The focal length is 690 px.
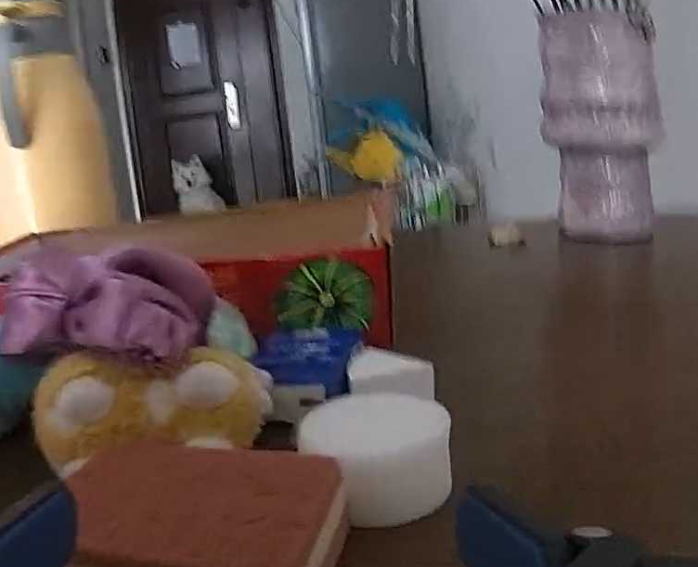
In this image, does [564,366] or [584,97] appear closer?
[564,366]

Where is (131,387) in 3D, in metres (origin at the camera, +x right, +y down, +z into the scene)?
(-0.087, 0.041, 0.266)

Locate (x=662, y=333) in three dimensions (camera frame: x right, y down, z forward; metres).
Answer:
(0.197, 0.028, 0.401)

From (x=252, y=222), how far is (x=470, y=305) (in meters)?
0.215

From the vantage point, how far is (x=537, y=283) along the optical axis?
534 millimetres

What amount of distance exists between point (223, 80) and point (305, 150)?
2.473ft

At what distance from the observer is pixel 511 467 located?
10.69 inches

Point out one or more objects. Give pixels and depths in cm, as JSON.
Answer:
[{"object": "white foam cylinder", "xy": [379, 450], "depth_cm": 23.3}, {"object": "yellow plush", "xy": [142, 404], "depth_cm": 26.5}, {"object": "purple satin bow", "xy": [109, 306], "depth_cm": 26.4}, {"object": "flat brown layered sponge", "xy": [207, 529], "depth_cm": 19.3}, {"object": "open red box", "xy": [248, 291], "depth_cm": 38.7}]

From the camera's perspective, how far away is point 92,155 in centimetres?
64.5

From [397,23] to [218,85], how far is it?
194.2 centimetres

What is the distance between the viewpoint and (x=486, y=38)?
6.215ft

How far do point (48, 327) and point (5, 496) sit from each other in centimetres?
8.0

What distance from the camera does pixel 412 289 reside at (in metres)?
0.544

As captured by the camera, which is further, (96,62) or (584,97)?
(96,62)

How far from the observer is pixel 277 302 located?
388 millimetres

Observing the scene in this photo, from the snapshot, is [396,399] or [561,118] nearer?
[396,399]

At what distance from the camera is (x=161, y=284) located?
290 millimetres

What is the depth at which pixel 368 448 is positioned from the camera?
0.773 ft
